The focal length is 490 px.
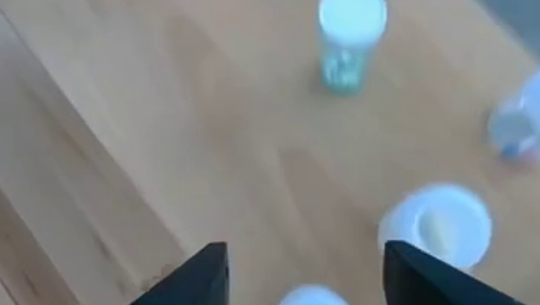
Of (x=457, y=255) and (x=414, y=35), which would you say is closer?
(x=457, y=255)

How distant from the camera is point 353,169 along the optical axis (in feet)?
0.787

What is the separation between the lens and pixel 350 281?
0.229 metres

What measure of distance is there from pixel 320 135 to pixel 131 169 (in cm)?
9.7

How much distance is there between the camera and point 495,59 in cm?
24.7

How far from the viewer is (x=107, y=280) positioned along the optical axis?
380mm

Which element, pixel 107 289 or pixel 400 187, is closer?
pixel 400 187

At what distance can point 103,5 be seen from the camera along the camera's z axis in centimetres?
26.7

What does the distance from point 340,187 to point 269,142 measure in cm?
4.2

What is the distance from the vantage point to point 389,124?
24.3 centimetres

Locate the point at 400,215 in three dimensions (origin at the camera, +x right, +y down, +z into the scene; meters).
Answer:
(0.049, 0.024, 0.184)

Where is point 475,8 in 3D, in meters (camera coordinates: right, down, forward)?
(0.105, -0.073, 0.253)

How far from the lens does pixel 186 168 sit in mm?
246

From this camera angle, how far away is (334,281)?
0.229 metres

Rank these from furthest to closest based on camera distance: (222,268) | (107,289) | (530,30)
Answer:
1. (530,30)
2. (107,289)
3. (222,268)

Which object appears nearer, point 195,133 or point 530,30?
point 195,133

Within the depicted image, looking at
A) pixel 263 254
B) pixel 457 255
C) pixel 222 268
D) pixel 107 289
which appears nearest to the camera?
pixel 222 268

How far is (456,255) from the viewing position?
0.171m

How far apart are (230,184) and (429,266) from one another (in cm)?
16.1

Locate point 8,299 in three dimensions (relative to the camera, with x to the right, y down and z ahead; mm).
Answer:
(-210, 118, 382)

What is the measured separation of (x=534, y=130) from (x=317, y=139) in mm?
96

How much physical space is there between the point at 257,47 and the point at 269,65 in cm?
1.2

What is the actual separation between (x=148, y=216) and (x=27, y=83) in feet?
0.526
